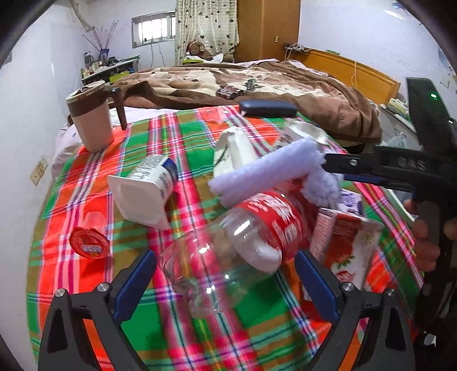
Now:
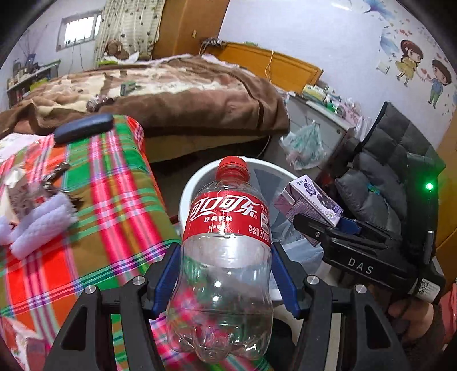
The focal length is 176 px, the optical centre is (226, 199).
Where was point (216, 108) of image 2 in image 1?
[334, 115]
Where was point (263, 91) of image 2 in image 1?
[359, 101]
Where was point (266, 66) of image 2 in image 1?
[351, 76]
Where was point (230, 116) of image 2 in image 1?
[342, 123]
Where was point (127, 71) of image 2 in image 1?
[226, 70]
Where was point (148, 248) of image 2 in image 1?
[381, 198]
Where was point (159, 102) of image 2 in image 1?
[295, 102]
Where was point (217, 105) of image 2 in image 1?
[334, 112]
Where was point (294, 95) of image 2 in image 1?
[385, 107]
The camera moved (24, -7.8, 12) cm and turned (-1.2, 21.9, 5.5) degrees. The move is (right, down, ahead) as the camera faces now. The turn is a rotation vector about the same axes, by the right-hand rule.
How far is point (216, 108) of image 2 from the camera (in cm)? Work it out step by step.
Same point in image 1: (334, 115)
Lens distortion: too large to triangulate
Estimated depth ≈ 66.9 cm
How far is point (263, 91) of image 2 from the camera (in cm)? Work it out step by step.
Same point in image 1: (359, 101)
Lens distortion: too large to triangulate
Estimated depth ≈ 89.0 cm
